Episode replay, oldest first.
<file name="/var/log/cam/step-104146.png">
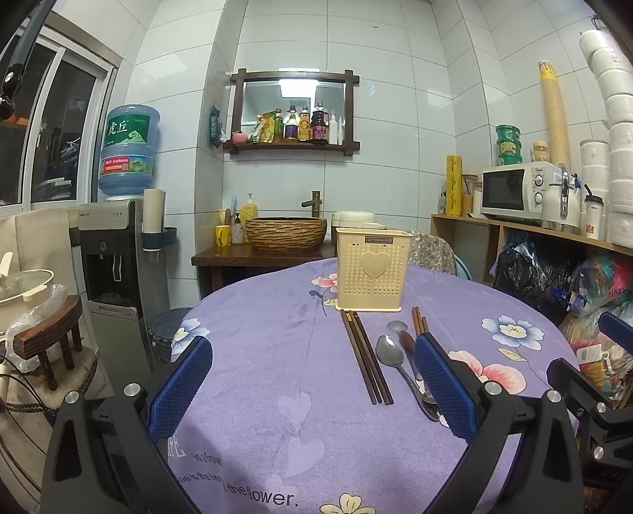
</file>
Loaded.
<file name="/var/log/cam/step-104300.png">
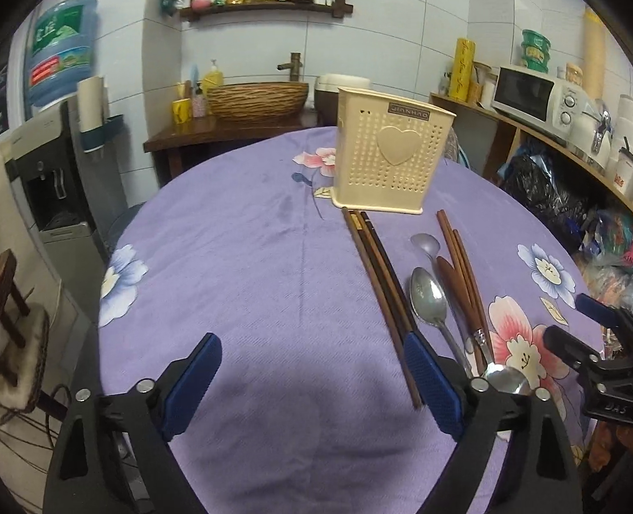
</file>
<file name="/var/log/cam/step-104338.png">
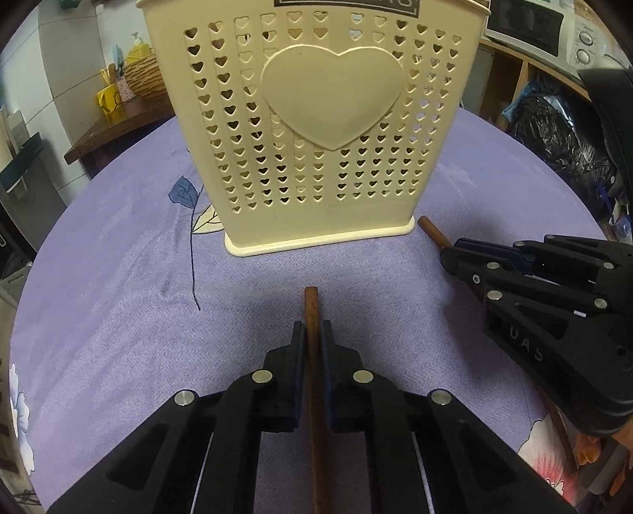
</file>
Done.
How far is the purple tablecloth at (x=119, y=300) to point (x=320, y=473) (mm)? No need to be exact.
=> ~163 millimeters.
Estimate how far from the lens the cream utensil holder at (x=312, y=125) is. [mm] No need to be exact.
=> ~95 millimeters.
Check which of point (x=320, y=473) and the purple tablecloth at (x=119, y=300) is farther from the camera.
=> The purple tablecloth at (x=119, y=300).
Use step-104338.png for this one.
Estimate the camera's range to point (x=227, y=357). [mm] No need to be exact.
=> ~118 millimeters.
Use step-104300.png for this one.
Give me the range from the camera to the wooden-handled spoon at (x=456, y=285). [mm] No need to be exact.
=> ~220 millimeters.
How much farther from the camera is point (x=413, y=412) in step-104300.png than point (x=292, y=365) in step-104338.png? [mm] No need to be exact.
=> 55 millimeters.
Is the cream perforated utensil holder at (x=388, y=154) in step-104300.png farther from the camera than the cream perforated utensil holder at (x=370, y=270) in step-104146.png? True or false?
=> False.
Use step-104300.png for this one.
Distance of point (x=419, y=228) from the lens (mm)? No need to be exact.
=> ~313 millimeters.
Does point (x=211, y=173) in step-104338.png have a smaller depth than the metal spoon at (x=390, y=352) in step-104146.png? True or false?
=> True.
